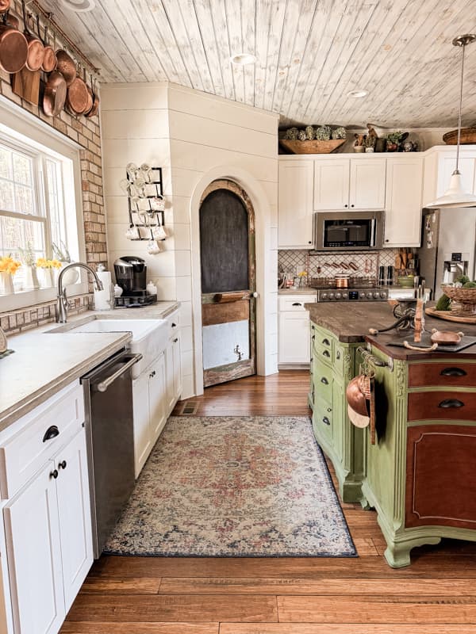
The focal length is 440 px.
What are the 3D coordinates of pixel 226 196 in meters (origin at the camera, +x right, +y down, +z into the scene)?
(-0.12, -1.24, 4.49)

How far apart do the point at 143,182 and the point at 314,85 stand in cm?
176

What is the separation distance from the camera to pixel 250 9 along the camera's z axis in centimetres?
268

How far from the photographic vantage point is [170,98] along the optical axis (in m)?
3.83

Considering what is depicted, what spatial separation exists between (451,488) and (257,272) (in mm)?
3234

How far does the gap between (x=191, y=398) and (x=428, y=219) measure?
3345 millimetres

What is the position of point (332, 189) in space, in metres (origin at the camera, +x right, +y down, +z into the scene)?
(1.10, -1.49, 5.09)

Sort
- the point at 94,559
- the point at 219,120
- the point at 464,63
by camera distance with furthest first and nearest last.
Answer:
the point at 219,120
the point at 464,63
the point at 94,559

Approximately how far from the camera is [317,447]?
3102 mm

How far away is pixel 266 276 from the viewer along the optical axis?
479 cm

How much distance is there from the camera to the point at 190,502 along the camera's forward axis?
2436 mm

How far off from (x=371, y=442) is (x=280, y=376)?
2.90 meters

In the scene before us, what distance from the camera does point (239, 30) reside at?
115 inches

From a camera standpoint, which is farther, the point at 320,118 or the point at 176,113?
the point at 320,118

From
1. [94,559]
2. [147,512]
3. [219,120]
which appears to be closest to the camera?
[94,559]

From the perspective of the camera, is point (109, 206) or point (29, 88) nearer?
point (29, 88)

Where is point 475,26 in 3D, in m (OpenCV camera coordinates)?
(1.61, -1.97, 2.94)

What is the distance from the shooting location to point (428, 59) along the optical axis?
3.42 m

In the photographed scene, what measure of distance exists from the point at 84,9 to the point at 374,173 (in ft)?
11.5

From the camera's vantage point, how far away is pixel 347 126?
5234 millimetres

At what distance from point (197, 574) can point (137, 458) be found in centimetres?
79

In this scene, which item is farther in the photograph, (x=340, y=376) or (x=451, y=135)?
(x=451, y=135)

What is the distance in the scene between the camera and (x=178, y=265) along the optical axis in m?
4.05
